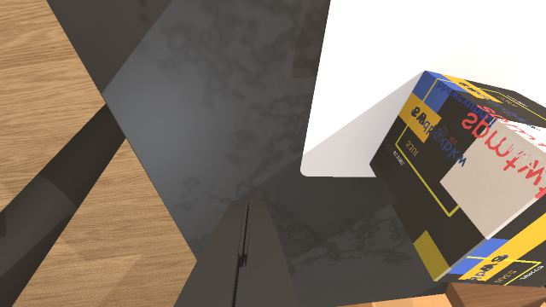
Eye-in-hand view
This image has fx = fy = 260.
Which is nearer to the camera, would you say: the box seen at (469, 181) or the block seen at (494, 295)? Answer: box
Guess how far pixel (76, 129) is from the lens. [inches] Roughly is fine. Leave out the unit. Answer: 44
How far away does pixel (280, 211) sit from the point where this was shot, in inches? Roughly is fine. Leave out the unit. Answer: 9
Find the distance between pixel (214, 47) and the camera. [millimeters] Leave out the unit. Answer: 143
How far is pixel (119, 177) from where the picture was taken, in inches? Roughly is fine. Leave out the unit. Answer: 52
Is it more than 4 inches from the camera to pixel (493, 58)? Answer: yes
